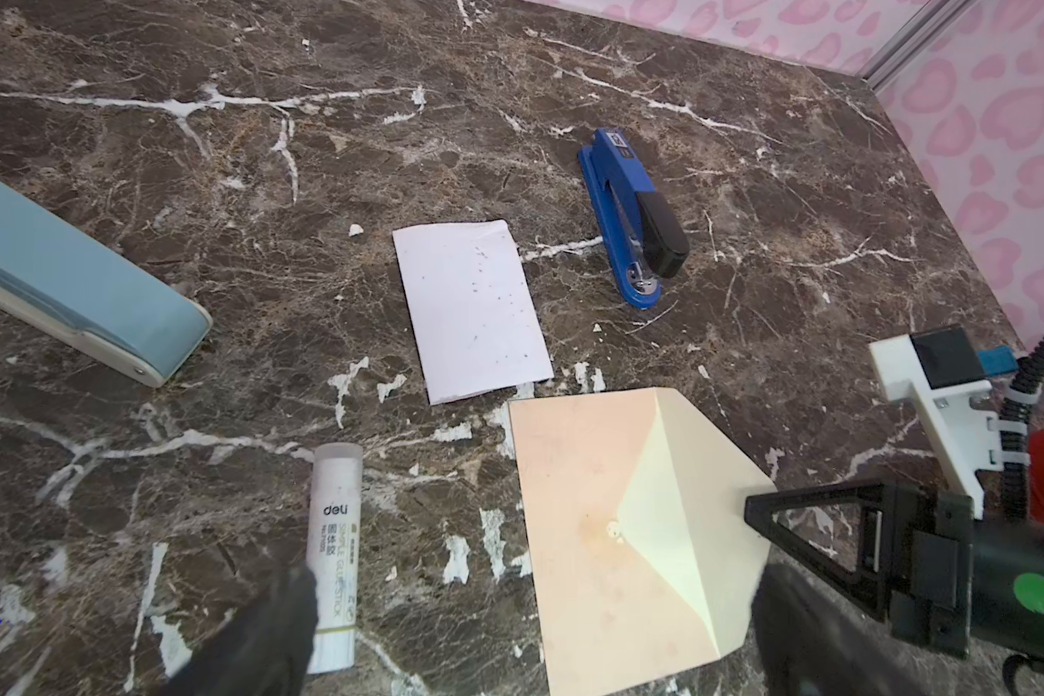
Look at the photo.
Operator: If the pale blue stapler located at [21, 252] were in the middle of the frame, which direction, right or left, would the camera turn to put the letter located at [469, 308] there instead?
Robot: right
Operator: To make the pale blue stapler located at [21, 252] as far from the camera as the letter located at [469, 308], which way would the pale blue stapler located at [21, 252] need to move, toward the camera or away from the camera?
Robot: away from the camera
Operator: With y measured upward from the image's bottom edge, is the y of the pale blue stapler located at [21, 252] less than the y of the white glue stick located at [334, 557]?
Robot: no
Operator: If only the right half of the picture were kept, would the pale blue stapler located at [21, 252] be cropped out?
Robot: yes
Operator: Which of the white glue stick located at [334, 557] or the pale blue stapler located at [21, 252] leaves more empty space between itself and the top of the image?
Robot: the white glue stick
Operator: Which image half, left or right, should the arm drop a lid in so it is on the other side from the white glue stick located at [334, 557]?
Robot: right
